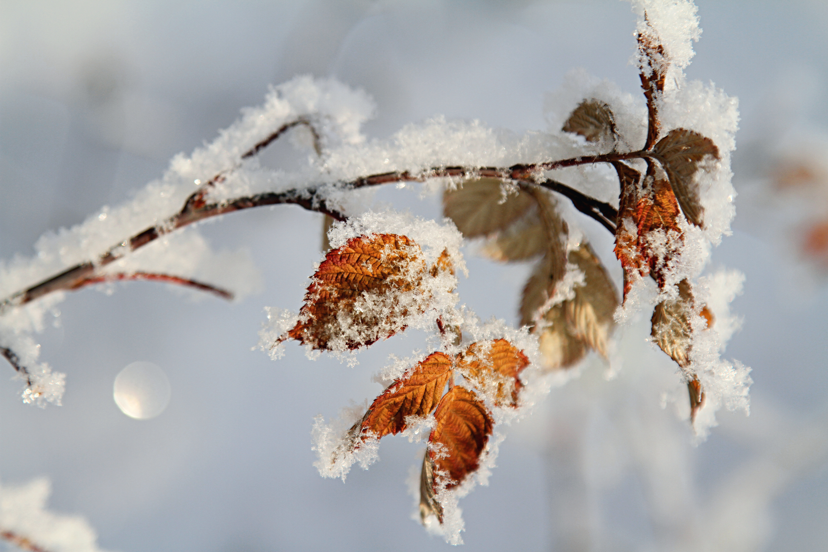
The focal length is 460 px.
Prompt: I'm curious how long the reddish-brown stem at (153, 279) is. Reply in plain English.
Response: Roughly 2.7 centimetres at its longest.

